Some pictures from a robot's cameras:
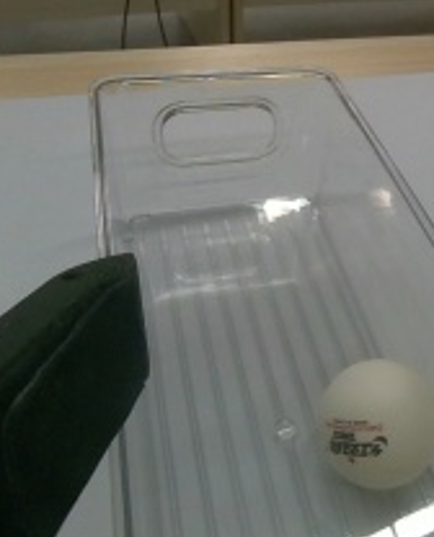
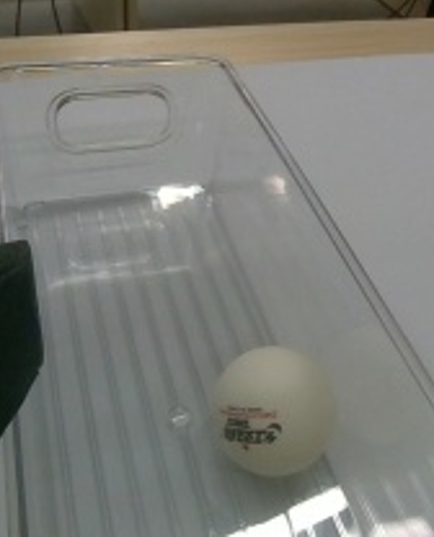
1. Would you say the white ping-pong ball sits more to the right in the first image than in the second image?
yes
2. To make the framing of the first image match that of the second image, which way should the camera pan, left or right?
right
